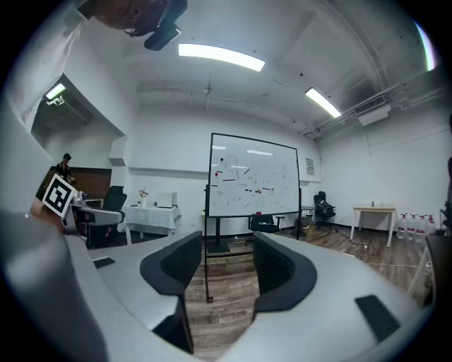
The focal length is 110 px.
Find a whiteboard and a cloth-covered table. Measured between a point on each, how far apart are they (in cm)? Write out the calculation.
Whiteboard: at (253, 176), depth ≈ 123.3 cm
Cloth-covered table: at (152, 215), depth ≈ 150.4 cm
Gap across the image ≈ 166.7 cm
Depth gap = 150.4 - 123.3 = 27.1 cm
Straight-line distance = sqrt(gap across the image^2 + depth gap^2) = sqrt(166.7^2 + 27.1^2) = 168.9 cm
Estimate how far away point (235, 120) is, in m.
2.665
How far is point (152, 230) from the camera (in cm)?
201.9
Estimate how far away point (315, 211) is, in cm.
303.6
